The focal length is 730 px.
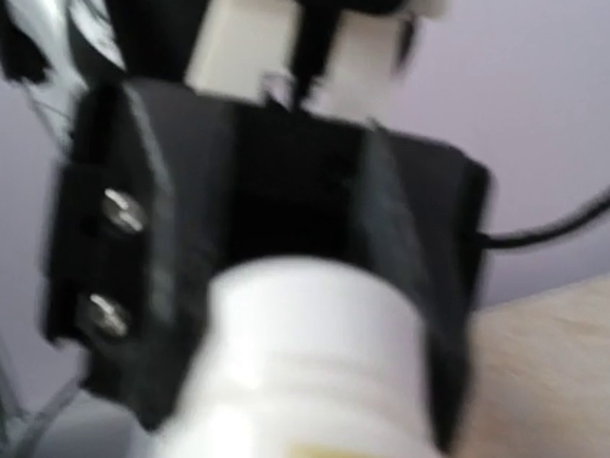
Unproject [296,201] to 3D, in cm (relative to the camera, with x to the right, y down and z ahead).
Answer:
(-0.2, -0.6, 15.3)

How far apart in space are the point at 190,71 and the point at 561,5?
612 mm

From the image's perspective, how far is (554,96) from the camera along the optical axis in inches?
29.38

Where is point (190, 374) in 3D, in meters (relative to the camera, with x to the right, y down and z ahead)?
(-0.013, 0.016, 0.081)

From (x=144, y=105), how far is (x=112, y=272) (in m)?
0.03

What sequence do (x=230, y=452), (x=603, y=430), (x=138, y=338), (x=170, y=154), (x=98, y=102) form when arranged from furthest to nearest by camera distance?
(x=603, y=430) > (x=98, y=102) > (x=138, y=338) > (x=170, y=154) > (x=230, y=452)

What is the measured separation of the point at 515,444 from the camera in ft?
1.72

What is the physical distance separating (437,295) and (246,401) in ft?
0.12

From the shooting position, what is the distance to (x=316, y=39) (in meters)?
0.17

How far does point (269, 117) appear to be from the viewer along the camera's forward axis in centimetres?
15.2

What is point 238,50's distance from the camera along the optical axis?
171 millimetres

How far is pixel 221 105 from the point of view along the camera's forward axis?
14.0 cm

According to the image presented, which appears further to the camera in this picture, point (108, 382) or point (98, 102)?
point (98, 102)

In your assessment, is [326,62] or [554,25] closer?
[326,62]

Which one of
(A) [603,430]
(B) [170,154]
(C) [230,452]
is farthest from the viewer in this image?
(A) [603,430]

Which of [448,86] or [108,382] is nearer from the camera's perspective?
[108,382]

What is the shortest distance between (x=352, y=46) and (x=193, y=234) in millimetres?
89

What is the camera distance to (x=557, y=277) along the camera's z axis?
0.80 m

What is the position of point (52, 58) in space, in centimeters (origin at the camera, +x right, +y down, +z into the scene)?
(-13.7, -9.3, 38.1)

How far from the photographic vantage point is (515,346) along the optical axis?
66.3 cm

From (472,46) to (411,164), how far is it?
0.63 m

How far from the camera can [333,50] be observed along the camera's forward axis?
0.552 ft
